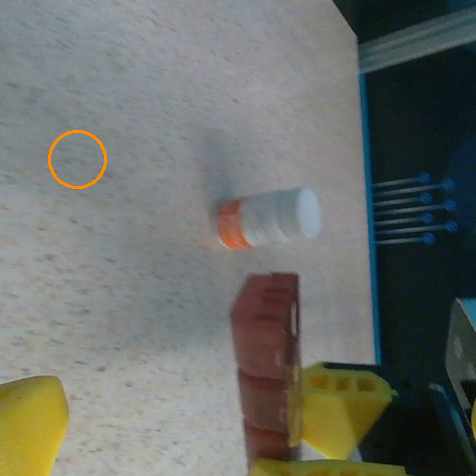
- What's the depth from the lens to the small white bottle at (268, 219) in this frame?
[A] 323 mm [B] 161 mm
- [A] 323 mm
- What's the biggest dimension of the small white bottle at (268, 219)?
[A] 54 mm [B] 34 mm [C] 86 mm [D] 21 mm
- [C] 86 mm
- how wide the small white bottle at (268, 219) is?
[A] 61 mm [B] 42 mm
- [B] 42 mm
